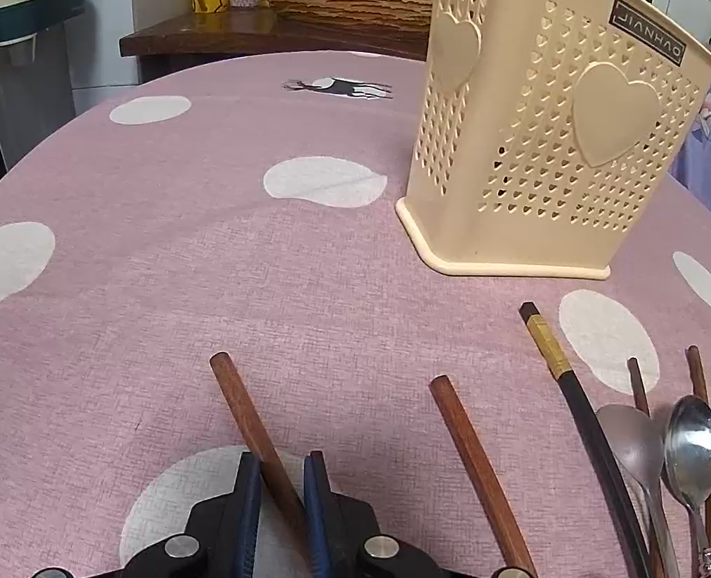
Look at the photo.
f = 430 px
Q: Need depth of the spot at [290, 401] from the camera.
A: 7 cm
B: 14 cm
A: B
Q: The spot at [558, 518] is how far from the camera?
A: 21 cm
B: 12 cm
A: B
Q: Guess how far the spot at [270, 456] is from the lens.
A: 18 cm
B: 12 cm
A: B
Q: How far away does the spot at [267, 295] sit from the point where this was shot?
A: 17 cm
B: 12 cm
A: A
